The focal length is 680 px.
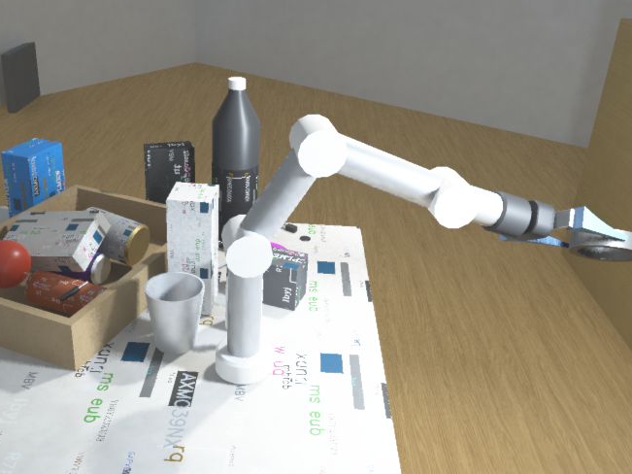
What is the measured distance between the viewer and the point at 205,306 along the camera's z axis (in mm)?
1066

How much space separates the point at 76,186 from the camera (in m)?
1.303

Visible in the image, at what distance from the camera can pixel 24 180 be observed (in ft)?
3.984

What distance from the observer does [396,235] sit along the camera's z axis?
2.812 meters

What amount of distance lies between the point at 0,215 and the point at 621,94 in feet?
6.506

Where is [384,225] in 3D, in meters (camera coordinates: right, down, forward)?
(0.292, -0.048, 2.889)

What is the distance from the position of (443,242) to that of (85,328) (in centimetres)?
204.1

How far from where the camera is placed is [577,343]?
2.199m

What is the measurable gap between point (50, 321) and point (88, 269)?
7.96 inches

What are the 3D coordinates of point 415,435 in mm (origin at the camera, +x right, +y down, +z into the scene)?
(254, 509, 1763)

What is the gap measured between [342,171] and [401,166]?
7.5cm

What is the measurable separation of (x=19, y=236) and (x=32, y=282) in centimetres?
9.9

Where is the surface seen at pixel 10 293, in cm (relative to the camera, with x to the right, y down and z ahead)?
(-49.5, 9.2, 108.0)

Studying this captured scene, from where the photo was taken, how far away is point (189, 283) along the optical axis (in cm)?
99.7

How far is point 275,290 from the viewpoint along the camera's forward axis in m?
1.096

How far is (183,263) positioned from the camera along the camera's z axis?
103.2 cm

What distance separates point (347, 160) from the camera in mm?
820
